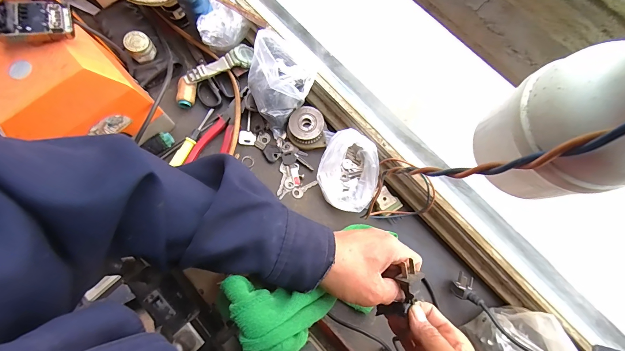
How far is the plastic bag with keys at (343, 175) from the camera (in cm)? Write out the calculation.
Opposite edges: (348, 128), (348, 212)
Physical size ~ 13.0 cm
Size in pixels = 212 - 128 = 84 px
Focal length ~ 290 px
Distance = focal length * physical size / size in pixels = 290 * 13.0 / 84 = 44.9 cm
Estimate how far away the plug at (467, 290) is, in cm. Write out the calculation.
Opposite edges: (451, 285), (484, 302)
Physical size ~ 5.5 cm
Size in pixels = sqrt((484 - 451)**2 + (302 - 285)**2) = 37 px
Distance = focal length * physical size / size in pixels = 290 * 5.5 / 37 = 43.1 cm
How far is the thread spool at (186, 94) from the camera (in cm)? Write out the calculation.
Opposite edges: (186, 78), (183, 108)
Physical size ~ 5.1 cm
Size in pixels = sqrt((186 - 183)**2 + (108 - 78)**2) = 30 px
Distance = focal length * physical size / size in pixels = 290 * 5.1 / 30 = 49.3 cm
